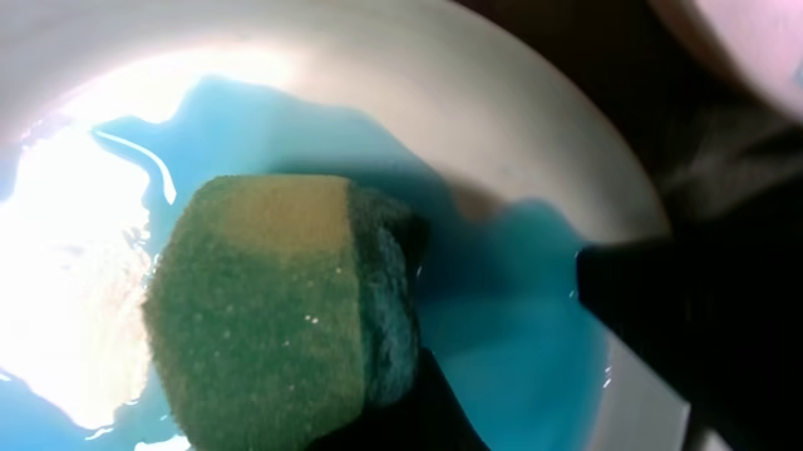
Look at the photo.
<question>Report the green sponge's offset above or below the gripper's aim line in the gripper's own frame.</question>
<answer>Up 1.2 inches</answer>
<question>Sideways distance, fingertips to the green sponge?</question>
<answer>Left 0.7 inches</answer>
